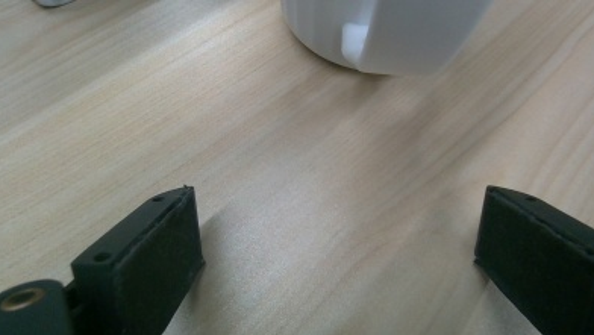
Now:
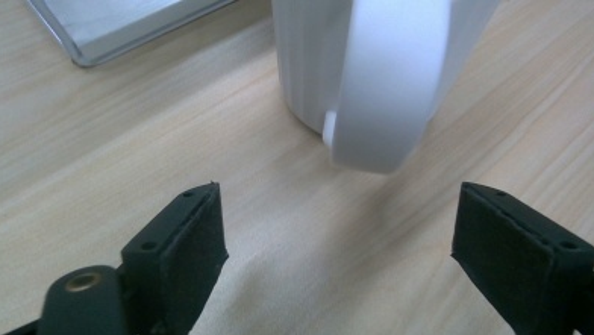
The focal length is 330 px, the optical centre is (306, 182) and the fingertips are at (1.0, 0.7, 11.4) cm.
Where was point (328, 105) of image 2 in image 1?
[346, 19]
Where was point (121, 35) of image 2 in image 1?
out of view
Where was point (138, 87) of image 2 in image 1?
[115, 25]
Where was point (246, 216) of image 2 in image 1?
[254, 158]
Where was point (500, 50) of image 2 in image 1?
out of view
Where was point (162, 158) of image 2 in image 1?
[148, 101]
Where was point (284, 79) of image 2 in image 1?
[288, 7]
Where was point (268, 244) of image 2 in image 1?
[283, 189]
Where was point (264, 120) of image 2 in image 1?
[266, 53]
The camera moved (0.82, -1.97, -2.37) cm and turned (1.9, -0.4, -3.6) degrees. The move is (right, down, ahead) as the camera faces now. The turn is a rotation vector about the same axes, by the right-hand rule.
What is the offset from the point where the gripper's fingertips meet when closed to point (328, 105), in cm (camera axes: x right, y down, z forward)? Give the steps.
Match in image 1: (346, 19)
Lens distortion: small
Corrected for the turn = (346, 19) rotated by (-1.9, 0.4, 3.6) degrees = (357, 35)
Parallax in y = 35 - 105 = -70 px
Pixels from centre = 35 - 182 = -147 px
Depth = (focal length * move down - pixels from centre * move ahead) / parallax = (330 * (-1.97) - (-147) * (-2.37)) / (-70) = (-650.1 - 348.39) / (-70) = -998.49 / (-70) = 14.3 cm
Right of the camera = (x - centre x) * depth / focal length = (328 - 306) * 14.3 / 330 = 1.0 cm
Down from the camera = (y - centre y) * depth / focal length = (105 - 182) * 14.3 / 330 = -3.3 cm
Offset = (right, down, depth) - fingertips = (1.0, -3.3, 14.3) - (1.0, 0.7, 11.4) = (0.0, -4.0, 2.9) cm
If I closed now, would that point be between the fingertips? no
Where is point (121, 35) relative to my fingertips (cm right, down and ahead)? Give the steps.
Match in image 1: out of view, so can't triangulate
Estimated depth ≈ 17.2 cm
Right of the camera = (x - centre x) * depth / focal length = (121 - 306) * 17.2 / 330 = -9.6 cm
Down from the camera = (y - centre y) * depth / focal length = (35 - 182) * 17.2 / 330 = -7.7 cm
Offset = (right, down, depth) - fingertips = (-9.6, -7.7, 17.2) - (1.0, 0.7, 11.4) = (-10.6, -8.4, 5.8) cm
If I closed now, would that point be between the fingertips? no
